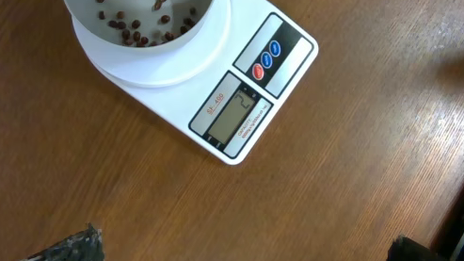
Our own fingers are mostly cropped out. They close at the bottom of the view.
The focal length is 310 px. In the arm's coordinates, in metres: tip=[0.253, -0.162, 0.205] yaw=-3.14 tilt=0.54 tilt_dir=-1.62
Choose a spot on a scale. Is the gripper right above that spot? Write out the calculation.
Scale: pixel (216, 86)
Spot straight below the gripper: (240, 193)
Gap right in the picture ≈ -0.025 m
Gap up in the picture ≈ 0.103 m
Picture right, in the arm's axes = (cos(yaw), sin(yaw)) = (cos(-3.14), sin(-3.14)) = (-1.000, -0.002)
Picture up, in the arm's axes = (-sin(yaw), cos(yaw)) = (0.002, -1.000)
Move = gap right * picture right + gap up * picture up = -0.025 * (-1.000, -0.002) + 0.103 * (0.002, -1.000) = (0.025, -0.103) m
Target = tip + move = (0.253, -0.162) + (0.025, -0.103) = (0.278, -0.265) m
Length of the move = sqrt(0.025^2 + (-0.103)^2) = 0.106 m
Lined up (within 0.02 m)? 0.106 >= 0.02, so no
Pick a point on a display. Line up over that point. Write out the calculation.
Display: pixel (242, 103)
Spot straight below the gripper: (240, 193)
Gap right in the picture ≈ 0.000 m
Gap up in the picture ≈ 0.088 m
Picture right, in the arm's axes = (cos(yaw), sin(yaw)) = (cos(-3.14), sin(-3.14)) = (-1.000, -0.002)
Picture up, in the arm's axes = (-sin(yaw), cos(yaw)) = (0.002, -1.000)
Move = gap right * picture right + gap up * picture up = 0.000 * (-1.000, -0.002) + 0.088 * (0.002, -1.000) = (0.000, -0.088) m
Target = tip + move = (0.253, -0.162) + (0.000, -0.088) = (0.253, -0.250) m
Length of the move = sqrt(0.000^2 + (-0.088)^2) = 0.088 m
Lined up already (within 0.02 m)? 0.088 >= 0.02, so no
